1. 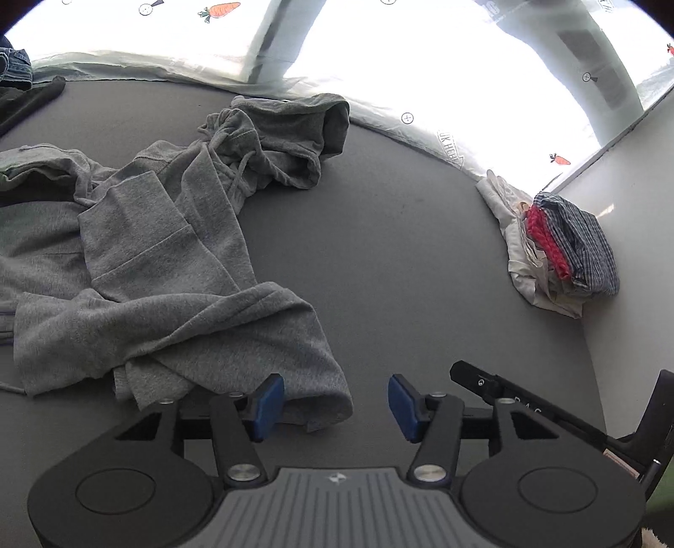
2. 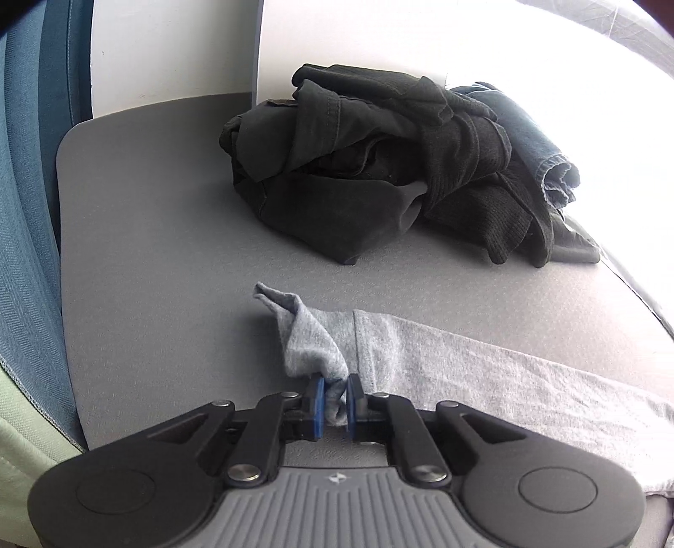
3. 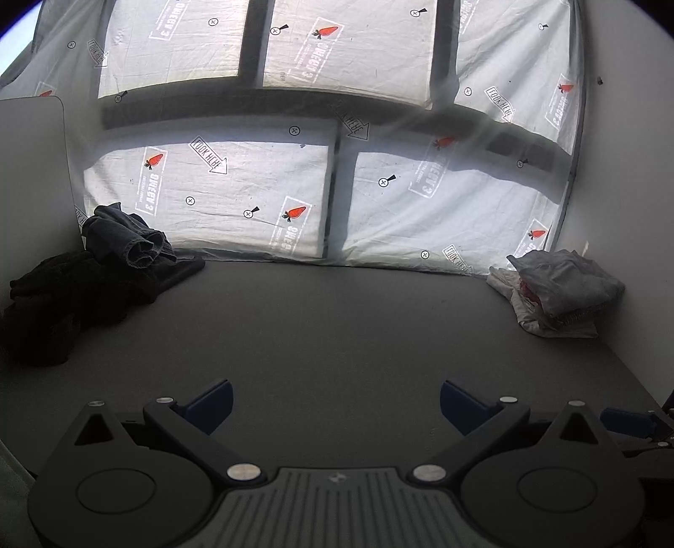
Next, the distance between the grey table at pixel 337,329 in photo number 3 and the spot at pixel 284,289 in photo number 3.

20.5 cm

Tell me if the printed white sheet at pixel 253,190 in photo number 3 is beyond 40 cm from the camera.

yes

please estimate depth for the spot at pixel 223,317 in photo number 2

22.4 cm

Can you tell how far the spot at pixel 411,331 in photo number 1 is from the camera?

36.8 cm

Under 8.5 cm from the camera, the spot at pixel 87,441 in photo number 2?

no

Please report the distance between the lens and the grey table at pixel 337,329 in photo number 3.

66.7 cm

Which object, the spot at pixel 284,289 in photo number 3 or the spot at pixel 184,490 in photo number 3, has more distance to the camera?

the spot at pixel 284,289 in photo number 3

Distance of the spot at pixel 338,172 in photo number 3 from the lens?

82.2 cm

